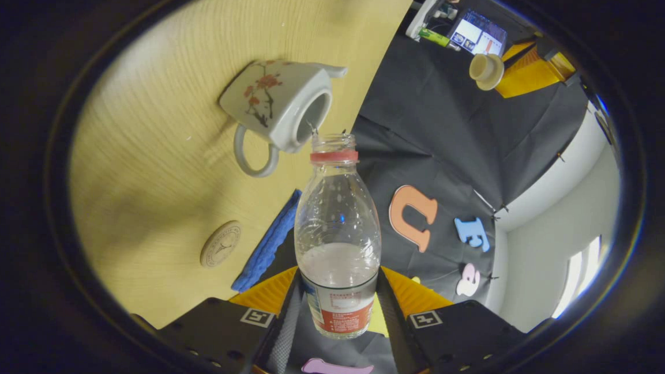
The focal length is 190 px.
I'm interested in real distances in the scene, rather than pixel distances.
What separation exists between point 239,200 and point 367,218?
26.3 centimetres

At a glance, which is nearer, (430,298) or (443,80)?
(430,298)

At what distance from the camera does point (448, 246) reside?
0.858m

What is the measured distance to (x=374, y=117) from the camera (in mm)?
1059

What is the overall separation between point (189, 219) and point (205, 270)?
0.622 ft

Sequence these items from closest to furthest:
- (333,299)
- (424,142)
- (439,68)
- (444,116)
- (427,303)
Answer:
(427,303)
(333,299)
(439,68)
(444,116)
(424,142)

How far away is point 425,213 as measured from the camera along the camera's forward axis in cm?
90.7

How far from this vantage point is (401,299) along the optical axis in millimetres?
84

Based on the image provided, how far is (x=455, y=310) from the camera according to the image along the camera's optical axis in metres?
0.056

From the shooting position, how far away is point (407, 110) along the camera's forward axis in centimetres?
96.3

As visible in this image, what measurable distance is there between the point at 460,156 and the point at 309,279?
1328mm

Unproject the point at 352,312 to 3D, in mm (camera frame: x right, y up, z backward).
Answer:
(14, -109, -111)

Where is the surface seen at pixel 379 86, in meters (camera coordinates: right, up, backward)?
(0.263, 0.666, -0.911)

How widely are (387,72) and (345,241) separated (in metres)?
1.077

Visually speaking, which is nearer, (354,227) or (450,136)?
(354,227)

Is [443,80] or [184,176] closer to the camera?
[184,176]

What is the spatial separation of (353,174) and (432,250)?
93.8 cm

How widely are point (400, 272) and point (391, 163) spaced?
639 millimetres

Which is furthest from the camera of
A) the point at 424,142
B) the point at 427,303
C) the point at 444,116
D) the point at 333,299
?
the point at 424,142

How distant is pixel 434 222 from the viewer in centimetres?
90.5

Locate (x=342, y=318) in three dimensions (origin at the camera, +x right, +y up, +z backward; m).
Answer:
(0.006, -0.119, -0.113)

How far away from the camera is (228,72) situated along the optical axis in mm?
125

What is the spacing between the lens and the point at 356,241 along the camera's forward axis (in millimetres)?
108
